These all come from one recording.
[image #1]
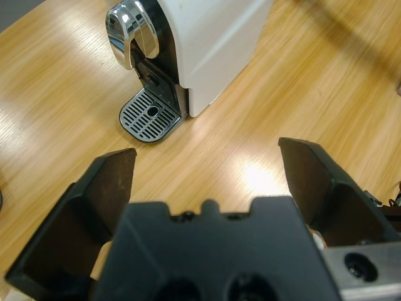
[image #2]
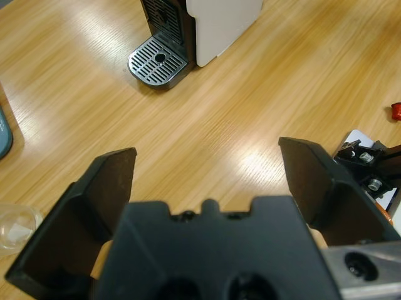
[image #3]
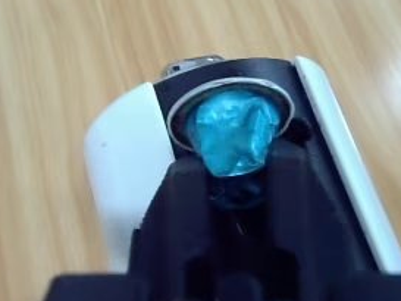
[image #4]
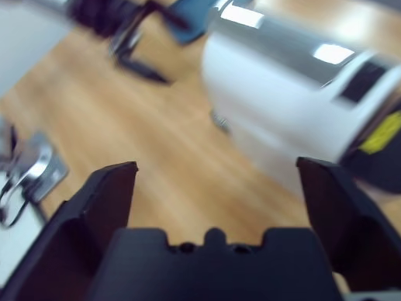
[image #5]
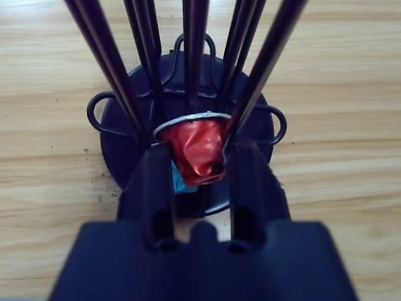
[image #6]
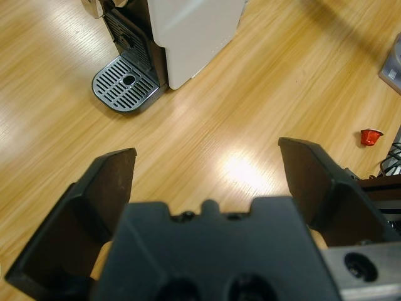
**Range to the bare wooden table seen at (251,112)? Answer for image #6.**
0.339 meters

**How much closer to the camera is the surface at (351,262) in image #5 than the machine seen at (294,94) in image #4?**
0.038 meters

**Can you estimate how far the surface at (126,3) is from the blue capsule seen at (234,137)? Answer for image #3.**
0.328 meters

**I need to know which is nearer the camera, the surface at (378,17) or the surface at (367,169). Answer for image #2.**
the surface at (367,169)

